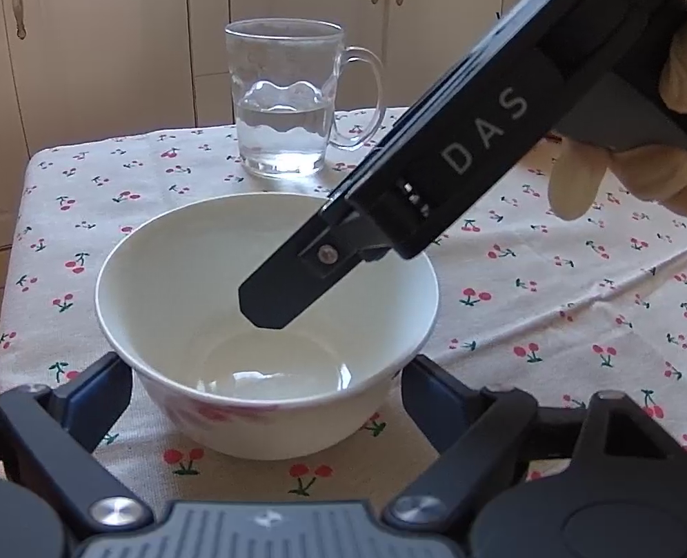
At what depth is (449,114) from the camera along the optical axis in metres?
0.090

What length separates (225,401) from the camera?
0.115 m

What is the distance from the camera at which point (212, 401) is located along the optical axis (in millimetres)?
115

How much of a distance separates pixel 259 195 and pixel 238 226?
0.015 m

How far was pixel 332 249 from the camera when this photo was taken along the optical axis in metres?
0.123

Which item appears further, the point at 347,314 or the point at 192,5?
the point at 192,5

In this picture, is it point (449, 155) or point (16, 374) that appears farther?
point (16, 374)

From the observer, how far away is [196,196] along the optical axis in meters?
0.310

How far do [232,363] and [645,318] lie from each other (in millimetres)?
213

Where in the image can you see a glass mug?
[285,100]

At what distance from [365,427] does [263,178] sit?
0.683ft

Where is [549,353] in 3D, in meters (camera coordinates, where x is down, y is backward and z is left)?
(0.035, -0.221, -0.095)

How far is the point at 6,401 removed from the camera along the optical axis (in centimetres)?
8.5

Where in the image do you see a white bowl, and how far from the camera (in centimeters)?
(228,356), 19.1 centimeters

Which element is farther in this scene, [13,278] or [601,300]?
[601,300]

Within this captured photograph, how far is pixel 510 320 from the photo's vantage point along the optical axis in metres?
0.238

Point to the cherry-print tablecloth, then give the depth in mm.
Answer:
(585, 314), 244 mm

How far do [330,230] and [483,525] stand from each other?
7.8 centimetres

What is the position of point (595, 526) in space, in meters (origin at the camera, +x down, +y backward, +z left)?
(0.032, -0.055, -0.033)

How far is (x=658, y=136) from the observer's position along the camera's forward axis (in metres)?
0.123
